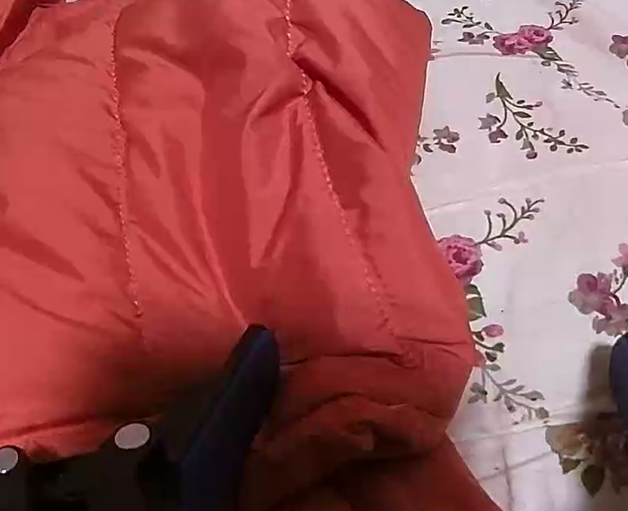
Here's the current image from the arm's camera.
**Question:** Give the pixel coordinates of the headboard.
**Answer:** I can't find the headboard in this picture.

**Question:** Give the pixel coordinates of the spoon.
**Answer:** No spoon in view, so I can't say.

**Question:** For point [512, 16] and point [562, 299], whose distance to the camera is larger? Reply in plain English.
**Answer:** Point [512, 16] sits farther back.

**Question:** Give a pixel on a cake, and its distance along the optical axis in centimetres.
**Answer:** I can't tell, because I don't see any cake.

